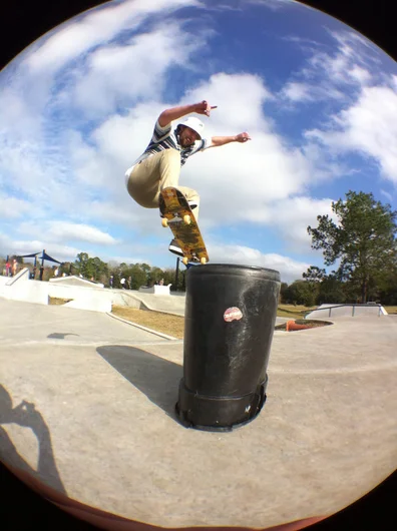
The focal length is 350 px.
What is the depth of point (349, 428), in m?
2.835
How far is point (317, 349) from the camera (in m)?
3.680
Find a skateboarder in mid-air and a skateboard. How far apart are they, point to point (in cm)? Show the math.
Skateboarder in mid-air: at (171, 157), depth ≈ 300.4 cm
Skateboard: at (182, 224), depth ≈ 285.9 cm
Gap in the image plane ≈ 60.4 cm
Depth gap = 300.4 − 285.9 = 14.5 cm
Distance = √(gap in the image plane² + depth gap²) = √(60.4² + 14.5²) = 62.1 cm
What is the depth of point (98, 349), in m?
3.431
